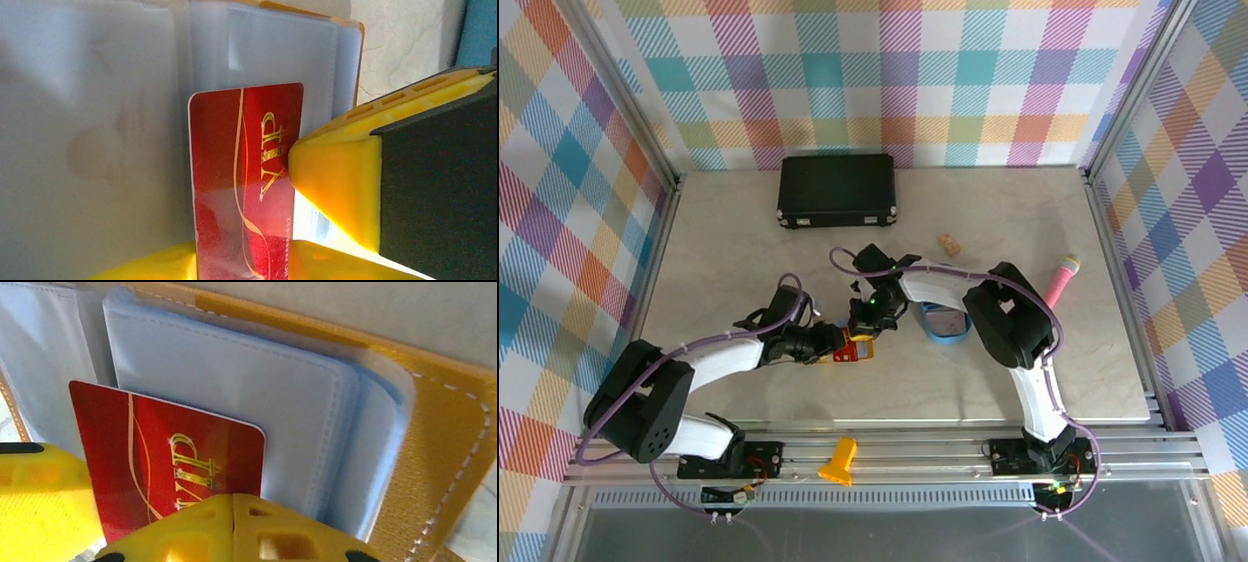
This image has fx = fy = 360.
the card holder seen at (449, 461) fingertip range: 53 mm
